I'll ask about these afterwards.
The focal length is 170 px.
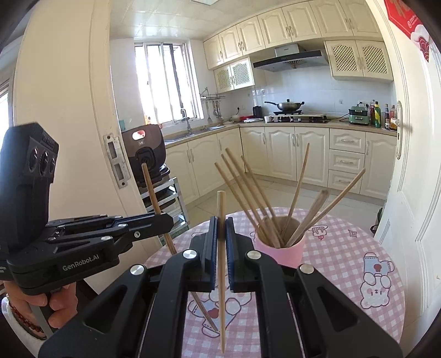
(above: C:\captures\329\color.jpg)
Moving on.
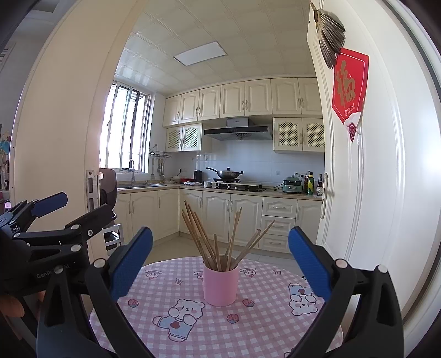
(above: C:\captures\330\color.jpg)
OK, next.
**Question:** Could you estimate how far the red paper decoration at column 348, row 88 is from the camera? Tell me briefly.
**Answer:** Roughly 0.42 meters.

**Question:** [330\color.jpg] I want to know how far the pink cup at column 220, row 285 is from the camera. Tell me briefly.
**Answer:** Maybe 0.31 meters.

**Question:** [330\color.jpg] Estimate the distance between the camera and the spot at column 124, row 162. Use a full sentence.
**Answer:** The camera is 2.20 meters from the spot at column 124, row 162.

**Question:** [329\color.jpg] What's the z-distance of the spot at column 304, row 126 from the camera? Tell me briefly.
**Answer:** Around 1.59 meters.

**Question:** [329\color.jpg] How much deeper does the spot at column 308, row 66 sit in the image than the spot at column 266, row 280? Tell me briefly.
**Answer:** By about 1.52 meters.

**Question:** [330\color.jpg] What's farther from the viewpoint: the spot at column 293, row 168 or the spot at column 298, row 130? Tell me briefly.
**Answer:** The more distant is the spot at column 293, row 168.

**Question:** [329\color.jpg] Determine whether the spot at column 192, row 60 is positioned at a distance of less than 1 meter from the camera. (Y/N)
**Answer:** N.

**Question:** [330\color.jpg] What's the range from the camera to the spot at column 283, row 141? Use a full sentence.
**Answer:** The camera is 2.01 meters from the spot at column 283, row 141.

